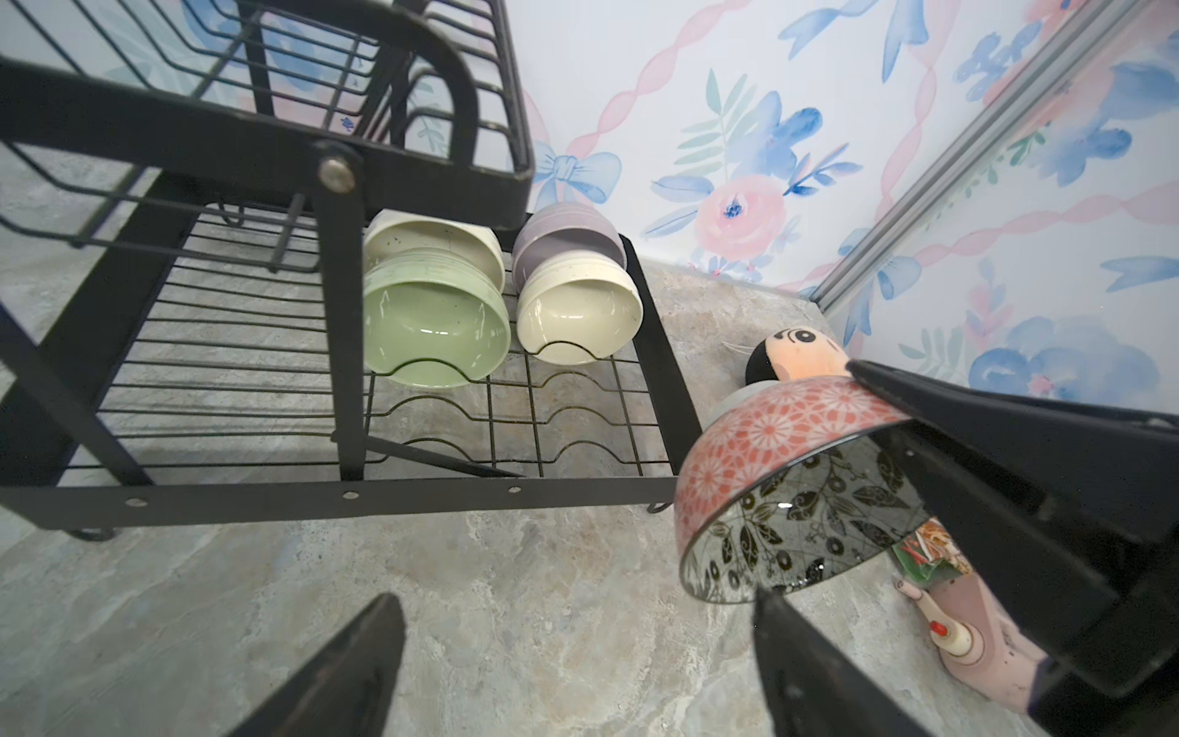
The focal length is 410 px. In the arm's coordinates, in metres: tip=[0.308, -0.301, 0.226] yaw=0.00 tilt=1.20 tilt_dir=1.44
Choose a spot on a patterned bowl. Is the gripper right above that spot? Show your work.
Patterned bowl: pixel (796, 500)
Going straight down, the gripper lands at: (462, 699)
Offset right in the picture ≈ 0.134 m
Offset up in the picture ≈ 0.068 m
Picture right, in the arm's axes = (cos(yaw), sin(yaw)) = (cos(0.00), sin(0.00)) = (1.000, 0.000)
Picture up, in the arm's axes = (-sin(yaw), cos(yaw)) = (0.000, 1.000)
Move = offset right · picture right + offset up · picture up = 0.134 · (1.000, 0.000) + 0.068 · (0.000, 1.000) = (0.134, 0.068) m
Goal = tip + move = (0.308, -0.301) + (0.134, 0.068) = (0.442, -0.233) m
Length of the move = √(0.134² + 0.068²) = 0.150 m
Lined up (within 0.02 m)? 0.150 ≥ 0.02, so no
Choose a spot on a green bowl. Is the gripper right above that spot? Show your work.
Green bowl: pixel (436, 313)
Going straight down, the gripper lands at: (462, 699)
Offset right in the picture ≈ -0.071 m
Offset up in the picture ≈ 0.228 m
Picture right, in the arm's axes = (cos(yaw), sin(yaw)) = (cos(0.00), sin(0.00)) = (1.000, 0.000)
Picture up, in the arm's axes = (-sin(yaw), cos(yaw)) = (0.000, 1.000)
Move = offset right · picture right + offset up · picture up = -0.071 · (1.000, 0.000) + 0.228 · (0.000, 1.000) = (-0.071, 0.228) m
Goal = tip + move = (0.308, -0.301) + (-0.071, 0.228) = (0.237, -0.073) m
Length of the move = √((-0.071)² + 0.228²) = 0.239 m
Lined up (within 0.02 m)? 0.239 ≥ 0.02, so no
